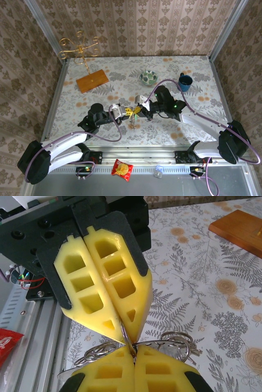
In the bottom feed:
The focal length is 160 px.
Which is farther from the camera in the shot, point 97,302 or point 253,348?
point 253,348

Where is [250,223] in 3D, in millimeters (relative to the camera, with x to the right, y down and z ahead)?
(317, -190, 424)

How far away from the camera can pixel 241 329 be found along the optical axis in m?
0.275

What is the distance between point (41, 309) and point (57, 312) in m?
0.038

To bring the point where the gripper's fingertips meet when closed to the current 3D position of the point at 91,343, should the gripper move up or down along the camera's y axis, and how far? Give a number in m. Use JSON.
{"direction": "down", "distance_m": 0.053}

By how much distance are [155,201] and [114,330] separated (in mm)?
644

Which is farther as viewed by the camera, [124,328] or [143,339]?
[143,339]

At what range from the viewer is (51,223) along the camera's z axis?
0.305 feet

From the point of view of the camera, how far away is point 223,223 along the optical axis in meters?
0.433

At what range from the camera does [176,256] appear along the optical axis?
0.395 meters

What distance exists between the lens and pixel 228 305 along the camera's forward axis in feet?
1.000

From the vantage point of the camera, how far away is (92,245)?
0.087 m

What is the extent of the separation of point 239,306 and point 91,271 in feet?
1.037

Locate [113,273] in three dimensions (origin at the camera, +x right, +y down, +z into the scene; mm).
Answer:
(-11, -12, 93)

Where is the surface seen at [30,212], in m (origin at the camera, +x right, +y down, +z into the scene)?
(-0.057, -0.045, 0.088)

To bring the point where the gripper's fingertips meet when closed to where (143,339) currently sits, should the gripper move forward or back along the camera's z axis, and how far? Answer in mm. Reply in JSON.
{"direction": "forward", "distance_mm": 186}

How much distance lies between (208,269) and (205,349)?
184mm

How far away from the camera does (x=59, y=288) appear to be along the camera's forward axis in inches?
3.39

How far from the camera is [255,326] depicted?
0.905 feet

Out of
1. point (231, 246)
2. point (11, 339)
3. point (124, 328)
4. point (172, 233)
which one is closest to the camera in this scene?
point (124, 328)

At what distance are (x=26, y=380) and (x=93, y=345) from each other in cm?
11.8

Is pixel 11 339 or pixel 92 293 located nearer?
pixel 92 293

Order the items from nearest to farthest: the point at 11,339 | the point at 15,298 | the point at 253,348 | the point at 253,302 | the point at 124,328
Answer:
1. the point at 124,328
2. the point at 253,348
3. the point at 11,339
4. the point at 253,302
5. the point at 15,298

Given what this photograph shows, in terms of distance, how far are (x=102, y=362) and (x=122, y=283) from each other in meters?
0.040

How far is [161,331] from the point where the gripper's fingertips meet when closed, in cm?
20.2

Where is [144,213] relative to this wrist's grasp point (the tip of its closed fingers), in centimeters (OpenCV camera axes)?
(0.8, -9.8, 3.0)

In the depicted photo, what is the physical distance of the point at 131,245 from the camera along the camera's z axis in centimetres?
8.9
